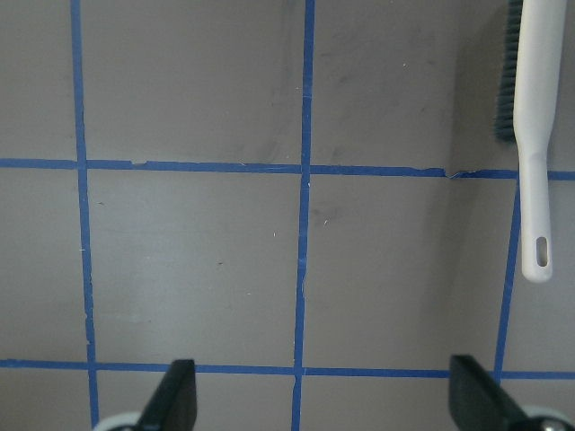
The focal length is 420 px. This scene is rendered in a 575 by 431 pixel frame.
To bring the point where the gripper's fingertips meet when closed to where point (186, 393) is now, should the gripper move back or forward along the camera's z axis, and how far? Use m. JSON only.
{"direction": "back", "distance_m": 0.029}

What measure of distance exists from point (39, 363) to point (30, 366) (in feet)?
0.041

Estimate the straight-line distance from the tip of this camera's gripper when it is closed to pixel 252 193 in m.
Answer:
0.317

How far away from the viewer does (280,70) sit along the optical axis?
0.440 m

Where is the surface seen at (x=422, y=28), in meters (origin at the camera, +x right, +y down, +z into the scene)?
(0.139, -0.196, 0.432)

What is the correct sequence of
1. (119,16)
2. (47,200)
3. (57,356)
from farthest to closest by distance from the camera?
(57,356) → (47,200) → (119,16)

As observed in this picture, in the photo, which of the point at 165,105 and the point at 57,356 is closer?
the point at 165,105

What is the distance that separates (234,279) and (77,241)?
181 mm

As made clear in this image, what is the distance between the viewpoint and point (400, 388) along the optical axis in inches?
19.81

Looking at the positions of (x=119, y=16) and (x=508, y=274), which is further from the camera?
(x=508, y=274)

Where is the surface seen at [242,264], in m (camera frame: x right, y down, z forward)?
(-0.053, 0.054, 0.476)

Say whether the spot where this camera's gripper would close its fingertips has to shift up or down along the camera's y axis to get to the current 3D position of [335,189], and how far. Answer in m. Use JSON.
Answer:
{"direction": "up", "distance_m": 0.089}

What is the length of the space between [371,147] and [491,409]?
36.4 centimetres

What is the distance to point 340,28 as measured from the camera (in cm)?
43.2

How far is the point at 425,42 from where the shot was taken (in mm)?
434

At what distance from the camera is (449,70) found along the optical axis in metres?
0.439

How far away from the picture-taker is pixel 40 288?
0.481 meters

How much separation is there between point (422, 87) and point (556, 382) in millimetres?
388

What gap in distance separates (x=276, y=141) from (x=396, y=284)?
212 millimetres

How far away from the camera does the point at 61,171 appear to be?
1.500ft

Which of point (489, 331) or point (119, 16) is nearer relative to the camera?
point (119, 16)

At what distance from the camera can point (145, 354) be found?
495 mm

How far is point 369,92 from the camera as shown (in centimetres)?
44.3

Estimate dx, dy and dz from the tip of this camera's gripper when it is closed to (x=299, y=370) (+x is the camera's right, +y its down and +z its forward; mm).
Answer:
(1, 126, 339)

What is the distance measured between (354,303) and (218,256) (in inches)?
6.53

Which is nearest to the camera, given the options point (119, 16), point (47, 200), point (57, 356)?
point (119, 16)

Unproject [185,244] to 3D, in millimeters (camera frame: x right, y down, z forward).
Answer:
(-117, 31, 472)
